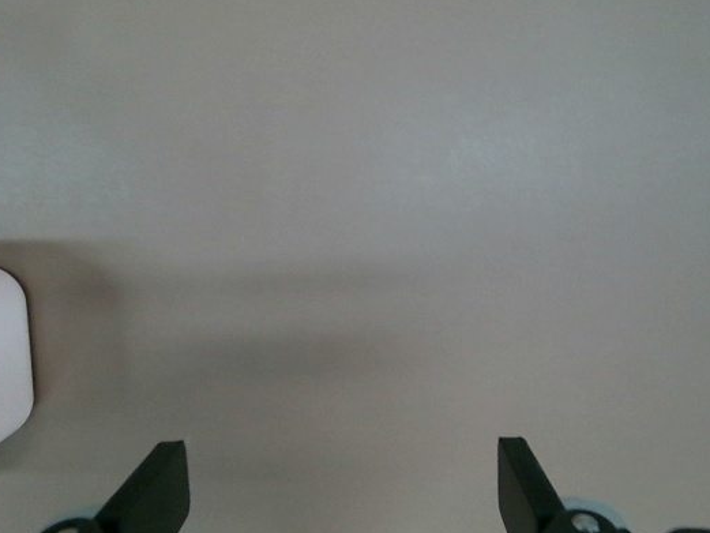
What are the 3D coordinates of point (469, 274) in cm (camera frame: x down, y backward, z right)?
(0.9, -56.5, 12.4)

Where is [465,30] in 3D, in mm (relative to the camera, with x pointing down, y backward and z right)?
(-245, -536, 115)

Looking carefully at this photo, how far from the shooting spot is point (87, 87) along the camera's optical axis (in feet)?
1.895

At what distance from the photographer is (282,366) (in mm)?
595

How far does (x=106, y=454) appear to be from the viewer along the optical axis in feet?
2.050

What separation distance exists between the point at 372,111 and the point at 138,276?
12.46 inches

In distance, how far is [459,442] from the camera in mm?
588

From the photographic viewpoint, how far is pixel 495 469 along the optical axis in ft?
1.929

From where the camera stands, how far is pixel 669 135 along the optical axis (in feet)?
1.736

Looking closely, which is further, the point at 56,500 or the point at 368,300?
the point at 56,500

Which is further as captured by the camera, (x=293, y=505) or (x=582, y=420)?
(x=293, y=505)

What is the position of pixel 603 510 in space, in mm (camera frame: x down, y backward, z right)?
(274, -581, 279)

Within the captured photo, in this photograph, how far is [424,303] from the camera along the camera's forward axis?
57.3 centimetres

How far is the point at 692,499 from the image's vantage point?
0.571 m

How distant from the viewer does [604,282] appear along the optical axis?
55.3 cm

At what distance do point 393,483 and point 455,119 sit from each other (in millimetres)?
409

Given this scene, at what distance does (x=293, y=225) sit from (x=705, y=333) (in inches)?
18.08

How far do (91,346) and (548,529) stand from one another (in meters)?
0.609

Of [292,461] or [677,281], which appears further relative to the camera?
[292,461]

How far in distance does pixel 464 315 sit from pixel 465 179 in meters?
0.147

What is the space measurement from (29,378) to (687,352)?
725mm
